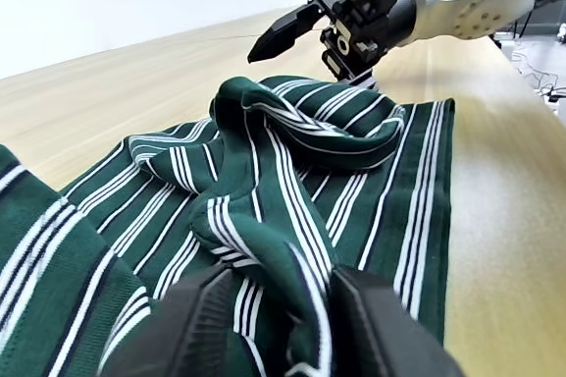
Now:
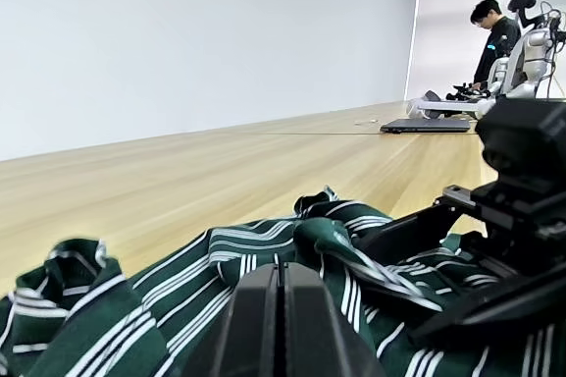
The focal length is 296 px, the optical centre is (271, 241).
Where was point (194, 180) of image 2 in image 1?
[134, 99]
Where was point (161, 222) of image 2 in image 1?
[105, 143]
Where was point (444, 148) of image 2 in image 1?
hidden
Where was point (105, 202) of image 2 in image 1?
[40, 133]
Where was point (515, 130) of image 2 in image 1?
out of view
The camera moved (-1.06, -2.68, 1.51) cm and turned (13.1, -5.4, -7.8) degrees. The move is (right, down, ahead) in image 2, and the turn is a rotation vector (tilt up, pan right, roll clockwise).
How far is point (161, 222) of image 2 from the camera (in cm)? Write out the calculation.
Same point in image 1: (105, 143)
Lens distortion: small
Corrected for the turn = (105, 143) rotated by (-13.1, 5.4, 7.8) degrees = (156, 199)
Parallax in y = 199 - 222 = -23 px
Pixels from centre = 199 - 241 = -42 px
Depth = (focal length × move down - pixels from centre × move ahead) / parallax = (296 × (-2.68) - (-42) × 1.51) / (-23) = (-793.28 - (-63.42)) / (-23) = -729.86 / (-23) = 31.7 cm
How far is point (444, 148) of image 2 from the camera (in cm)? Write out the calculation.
Same point in image 1: hidden, so can't triangulate
Depth ≈ 69.6 cm
